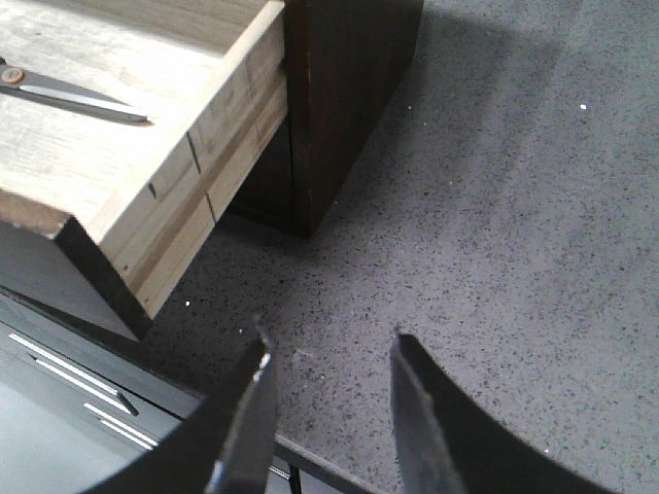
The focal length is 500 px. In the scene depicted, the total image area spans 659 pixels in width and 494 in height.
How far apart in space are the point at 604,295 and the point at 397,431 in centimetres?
29.4

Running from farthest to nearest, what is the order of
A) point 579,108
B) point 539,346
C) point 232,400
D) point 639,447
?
point 579,108 → point 539,346 → point 639,447 → point 232,400

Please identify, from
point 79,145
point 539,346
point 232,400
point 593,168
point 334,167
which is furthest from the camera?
point 593,168

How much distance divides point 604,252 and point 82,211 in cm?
33.9

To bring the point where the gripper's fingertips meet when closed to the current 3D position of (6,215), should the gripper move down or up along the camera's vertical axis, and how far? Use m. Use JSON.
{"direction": "up", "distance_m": 0.038}

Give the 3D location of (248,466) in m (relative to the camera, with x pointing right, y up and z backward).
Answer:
(-0.013, -0.036, -0.080)

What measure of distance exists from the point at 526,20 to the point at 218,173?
1.553 feet

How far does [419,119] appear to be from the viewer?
1.484ft

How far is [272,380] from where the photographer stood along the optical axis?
0.334 feet

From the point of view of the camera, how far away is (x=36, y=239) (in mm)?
147

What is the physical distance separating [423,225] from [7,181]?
0.859 ft

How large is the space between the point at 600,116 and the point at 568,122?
0.107 feet

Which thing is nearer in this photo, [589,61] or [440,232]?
[440,232]

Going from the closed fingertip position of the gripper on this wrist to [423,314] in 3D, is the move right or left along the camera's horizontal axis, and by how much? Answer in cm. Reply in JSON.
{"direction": "right", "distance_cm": 5.9}

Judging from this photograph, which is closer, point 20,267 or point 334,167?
point 20,267

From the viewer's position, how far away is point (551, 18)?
0.561 meters

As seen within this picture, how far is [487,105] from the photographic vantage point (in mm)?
467

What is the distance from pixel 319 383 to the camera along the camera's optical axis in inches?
11.98

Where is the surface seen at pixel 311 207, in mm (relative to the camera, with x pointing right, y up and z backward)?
(-15, 19, -340)

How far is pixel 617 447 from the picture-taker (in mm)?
285

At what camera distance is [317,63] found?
260mm

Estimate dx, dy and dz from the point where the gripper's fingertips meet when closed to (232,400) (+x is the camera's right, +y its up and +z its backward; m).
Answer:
(-0.018, 0.004, 0.032)

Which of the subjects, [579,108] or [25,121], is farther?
[579,108]

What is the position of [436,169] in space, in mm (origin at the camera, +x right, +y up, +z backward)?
(84, 55, -415)

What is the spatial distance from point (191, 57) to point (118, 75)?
41 millimetres

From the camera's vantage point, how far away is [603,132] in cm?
44.7

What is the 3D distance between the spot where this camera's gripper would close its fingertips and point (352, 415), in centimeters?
19.0
